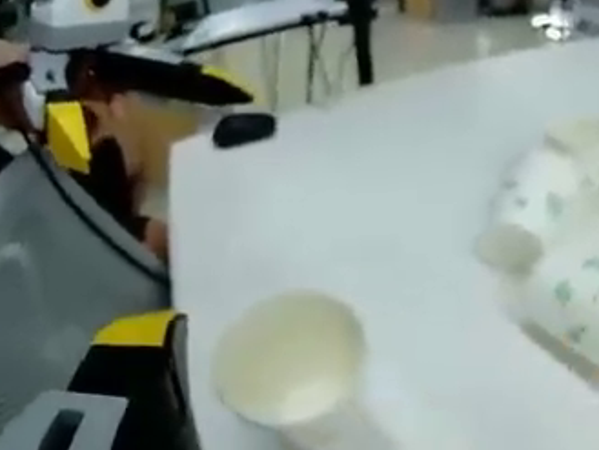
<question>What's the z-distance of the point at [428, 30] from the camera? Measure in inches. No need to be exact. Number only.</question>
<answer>160</answer>
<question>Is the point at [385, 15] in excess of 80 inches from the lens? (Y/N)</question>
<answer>Y</answer>
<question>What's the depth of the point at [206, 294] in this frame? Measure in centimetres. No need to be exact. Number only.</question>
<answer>32</answer>
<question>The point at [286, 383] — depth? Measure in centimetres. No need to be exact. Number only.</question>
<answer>15</answer>
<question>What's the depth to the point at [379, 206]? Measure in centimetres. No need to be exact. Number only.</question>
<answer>37</answer>
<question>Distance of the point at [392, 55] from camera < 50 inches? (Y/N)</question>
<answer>N</answer>
